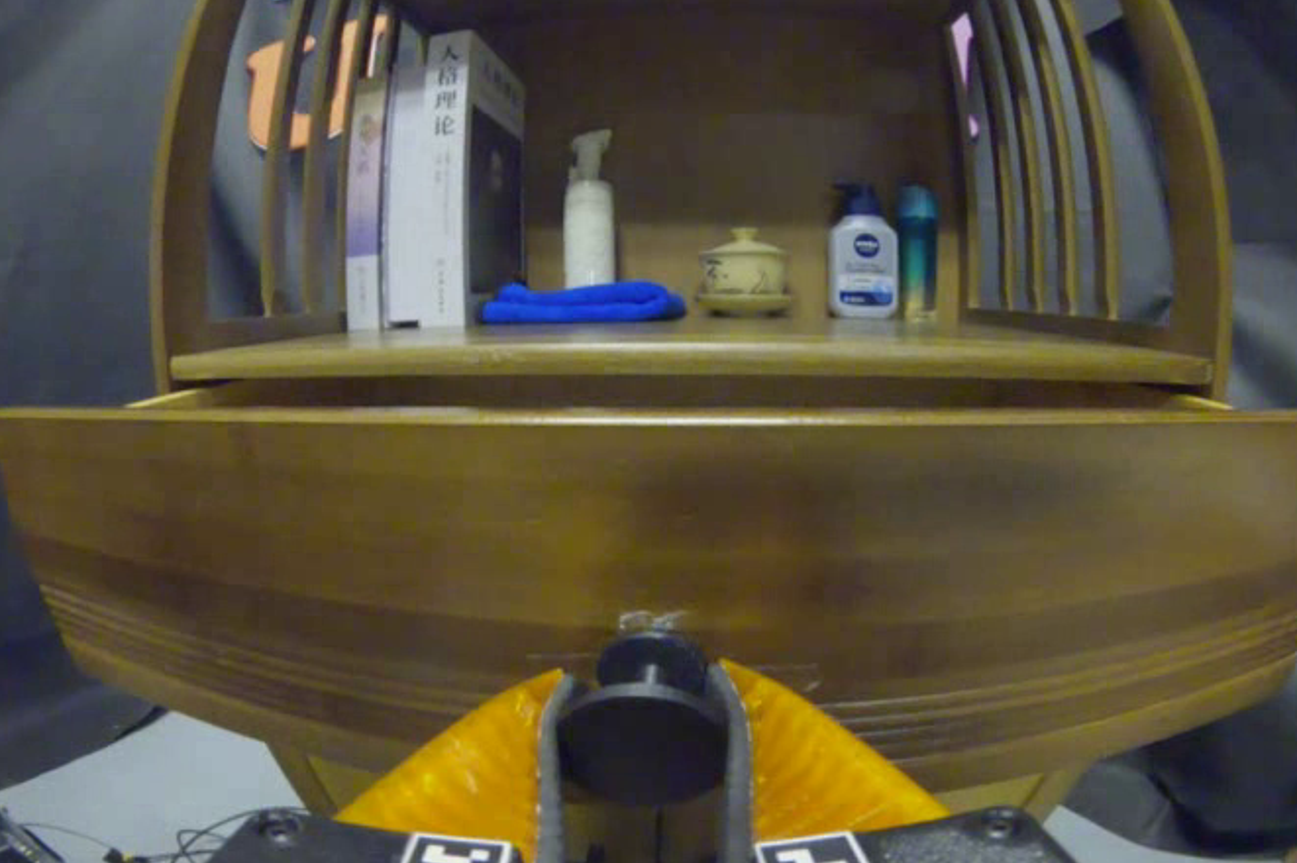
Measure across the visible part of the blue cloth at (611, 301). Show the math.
Real span: about 13.9 cm
Edge pixels: (487, 304), (681, 300)
Span in pixels = sqrt((681 - 487)^2 + (304 - 300)^2) = 194 px
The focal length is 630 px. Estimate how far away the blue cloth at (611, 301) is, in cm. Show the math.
Distance = focal length * real span / span in pixels = 630 * 13.9 / 194 = 45.1 cm
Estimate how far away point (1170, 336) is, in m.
0.240
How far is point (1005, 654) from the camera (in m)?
0.137
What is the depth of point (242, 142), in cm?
84.3
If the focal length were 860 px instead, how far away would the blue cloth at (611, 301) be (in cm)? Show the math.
Distance = focal length * real span / span in pixels = 860 * 13.9 / 194 = 61.6 cm
